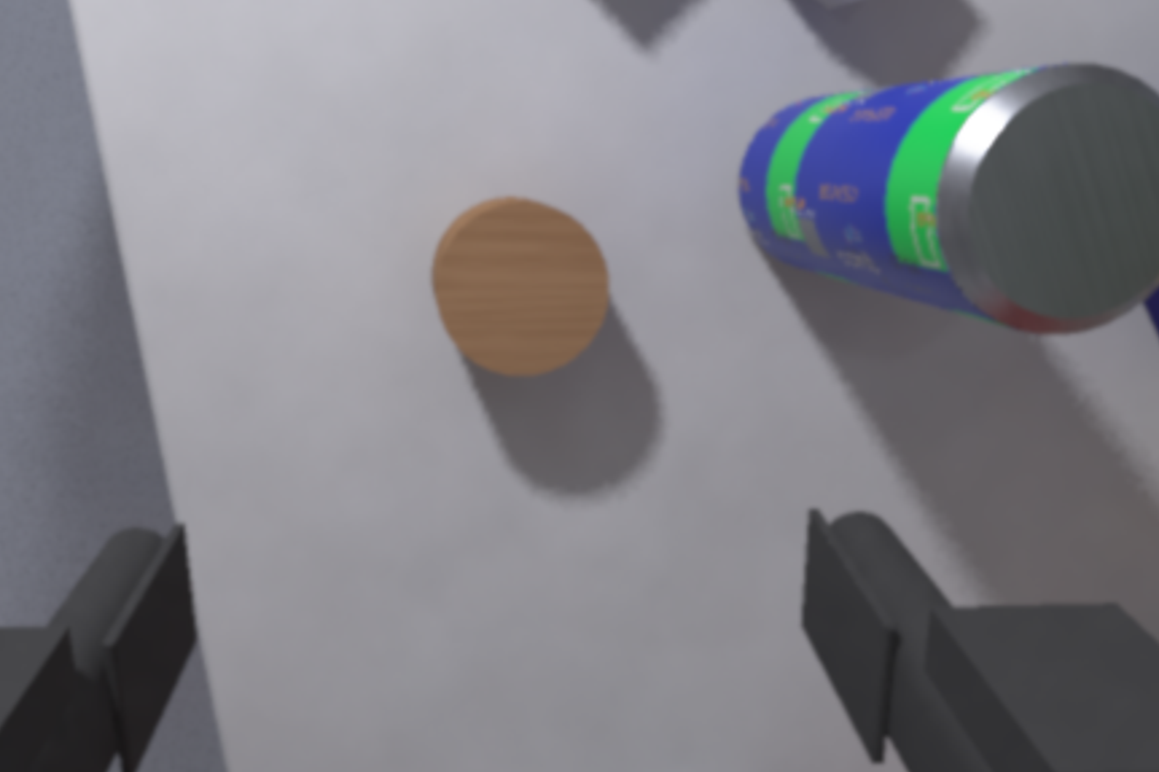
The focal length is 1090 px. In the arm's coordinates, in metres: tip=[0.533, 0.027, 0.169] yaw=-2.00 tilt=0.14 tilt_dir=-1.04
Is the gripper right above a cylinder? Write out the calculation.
Cylinder: pixel (520, 286)
Spot straight below the gripper: (445, 358)
Offset right in the image ≈ 0.020 m
Offset up in the image ≈ 0.026 m
Image right, in the arm's axes = (cos(yaw), sin(yaw)) = (cos(-2.00), sin(-2.00)) = (-0.416, -0.909)
Image up, in the arm's axes = (-sin(yaw), cos(yaw)) = (0.909, -0.416)
Move = offset right × image right + offset up × image up = 0.020 × (-0.416, -0.909) + 0.026 × (0.909, -0.416) = (0.015, -0.029) m
Target = tip + move = (0.533, 0.027) + (0.015, -0.029) = (0.548, -0.002) m
Distance to move = √(0.015² + (-0.029)²) = 0.033 m
Lined up (within 0.02 m)? 0.033 ≥ 0.02, so no
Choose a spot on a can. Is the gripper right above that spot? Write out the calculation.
Can: pixel (977, 192)
Spot straight below the gripper: (445, 358)
Offset right in the image ≈ 0.097 m
Offset up in the image ≈ 0.053 m
Image right, in the arm's axes = (cos(yaw), sin(yaw)) = (cos(-2.00), sin(-2.00)) = (-0.416, -0.909)
Image up, in the arm's axes = (-sin(yaw), cos(yaw)) = (0.909, -0.416)
Move = offset right × image right + offset up × image up = 0.097 × (-0.416, -0.909) + 0.053 × (0.909, -0.416) = (0.008, -0.110) m
Target = tip + move = (0.533, 0.027) + (0.008, -0.110) = (0.541, -0.083) m
Distance to move = √(0.008² + (-0.110)²) = 0.110 m
Lined up (within 0.02 m)? 0.110 ≥ 0.02, so no
